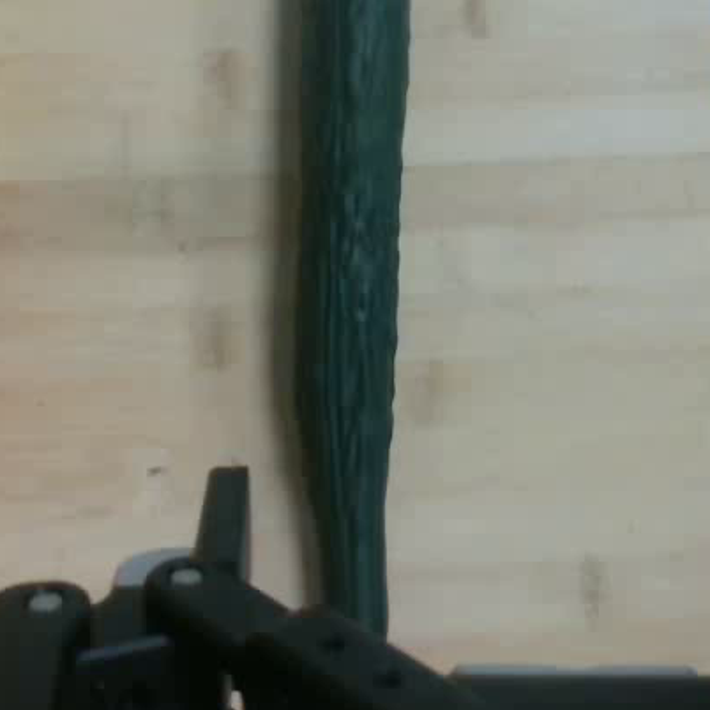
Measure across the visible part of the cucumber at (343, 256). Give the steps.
Physical size ≈ 3.4 cm
Edges: (298, 255), (397, 258)
Apparent size = √((397 − 298)² + (258 − 255)²) = 99 px
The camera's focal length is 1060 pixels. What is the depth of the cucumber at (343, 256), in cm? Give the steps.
Distance = focal length × physical size ÷ apparent size = 1060 × 3.4 ÷ 99 = 36.4 cm
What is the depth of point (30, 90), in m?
0.390
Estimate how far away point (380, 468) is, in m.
0.357
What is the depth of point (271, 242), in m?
0.389
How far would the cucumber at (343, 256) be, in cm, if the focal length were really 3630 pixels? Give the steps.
Distance = focal length × physical size ÷ apparent size = 3630 × 3.4 ÷ 99 = 124.7 cm
